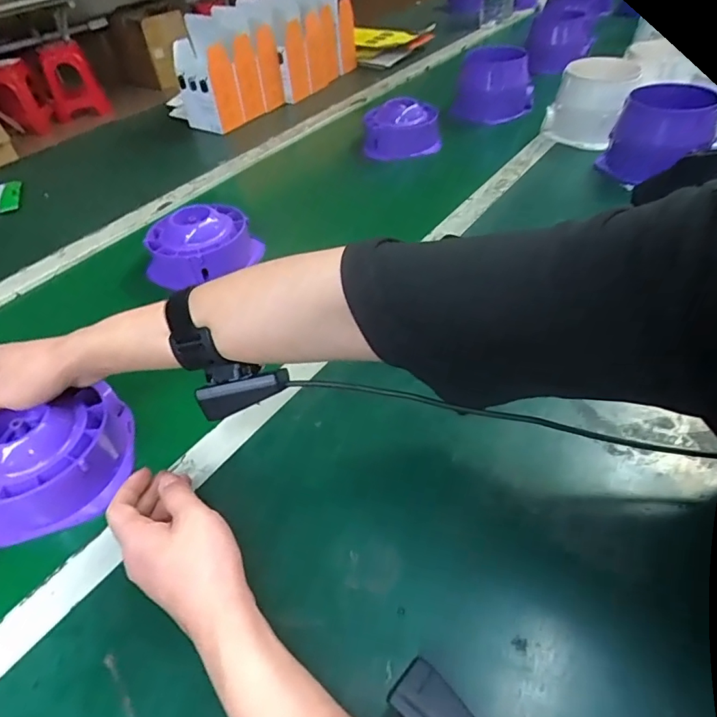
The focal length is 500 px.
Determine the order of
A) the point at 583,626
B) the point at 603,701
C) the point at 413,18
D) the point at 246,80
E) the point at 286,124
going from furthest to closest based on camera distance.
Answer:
the point at 413,18 → the point at 286,124 → the point at 246,80 → the point at 583,626 → the point at 603,701

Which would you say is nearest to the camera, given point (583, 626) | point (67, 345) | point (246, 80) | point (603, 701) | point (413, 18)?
point (603, 701)

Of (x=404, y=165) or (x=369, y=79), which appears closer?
(x=404, y=165)

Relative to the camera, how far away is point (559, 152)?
78.4 cm

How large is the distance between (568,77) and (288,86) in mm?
548

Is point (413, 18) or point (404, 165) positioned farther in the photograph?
point (413, 18)

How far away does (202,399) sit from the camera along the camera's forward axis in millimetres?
390

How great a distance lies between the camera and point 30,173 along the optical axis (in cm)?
85.0

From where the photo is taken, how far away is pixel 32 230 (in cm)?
79.6

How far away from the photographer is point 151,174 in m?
0.917

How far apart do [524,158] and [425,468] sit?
0.591 m

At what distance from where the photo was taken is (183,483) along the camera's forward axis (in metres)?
0.354

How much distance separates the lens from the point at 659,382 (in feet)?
1.072

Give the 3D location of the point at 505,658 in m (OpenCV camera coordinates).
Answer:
(0.092, 0.188, 0.313)

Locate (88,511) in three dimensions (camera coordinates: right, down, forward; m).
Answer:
(-0.226, 0.128, 0.419)

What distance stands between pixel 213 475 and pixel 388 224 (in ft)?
3.035

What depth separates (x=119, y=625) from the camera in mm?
342

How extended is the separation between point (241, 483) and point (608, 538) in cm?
28.2

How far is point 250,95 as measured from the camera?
1001 mm

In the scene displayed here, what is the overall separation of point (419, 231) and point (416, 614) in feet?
3.416

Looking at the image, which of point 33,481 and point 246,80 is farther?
point 246,80

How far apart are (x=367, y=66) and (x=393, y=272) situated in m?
1.048

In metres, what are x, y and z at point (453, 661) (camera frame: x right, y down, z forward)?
(0.059, 0.189, 0.313)
